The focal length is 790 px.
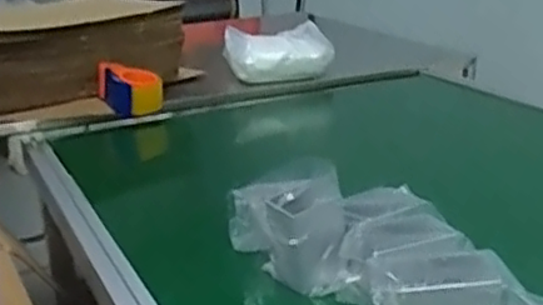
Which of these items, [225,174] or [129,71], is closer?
[129,71]

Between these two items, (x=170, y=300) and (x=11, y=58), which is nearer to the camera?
(x=11, y=58)

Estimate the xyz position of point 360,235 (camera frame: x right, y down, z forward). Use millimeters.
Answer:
(103, 95, 896)

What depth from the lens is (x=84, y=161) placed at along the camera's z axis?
1595mm

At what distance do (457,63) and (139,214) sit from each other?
859 mm

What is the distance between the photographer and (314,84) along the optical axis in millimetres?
1793

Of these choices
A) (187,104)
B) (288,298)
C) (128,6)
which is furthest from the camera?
(128,6)

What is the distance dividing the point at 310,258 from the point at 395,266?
0.396ft

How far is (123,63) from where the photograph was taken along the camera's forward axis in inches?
64.72

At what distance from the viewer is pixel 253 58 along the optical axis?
1.683 meters

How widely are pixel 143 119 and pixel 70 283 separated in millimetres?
365

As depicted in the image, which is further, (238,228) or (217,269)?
(217,269)

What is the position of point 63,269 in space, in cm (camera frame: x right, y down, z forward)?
(-36.0, 20.2, 137.7)

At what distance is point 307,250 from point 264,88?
90.6 cm

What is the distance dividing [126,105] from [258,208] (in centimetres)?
65.5

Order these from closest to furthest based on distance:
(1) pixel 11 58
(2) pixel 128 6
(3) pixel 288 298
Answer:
1. (3) pixel 288 298
2. (1) pixel 11 58
3. (2) pixel 128 6

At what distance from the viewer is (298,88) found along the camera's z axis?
177.6cm

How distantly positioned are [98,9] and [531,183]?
41.78 inches

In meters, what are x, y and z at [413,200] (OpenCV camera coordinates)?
(0.183, 0.062, 1.004)

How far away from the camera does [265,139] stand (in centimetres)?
177.4

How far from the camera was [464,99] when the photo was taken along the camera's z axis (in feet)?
5.963

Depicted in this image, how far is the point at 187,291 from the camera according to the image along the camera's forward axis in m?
2.003

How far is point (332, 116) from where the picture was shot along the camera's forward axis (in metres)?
1.822
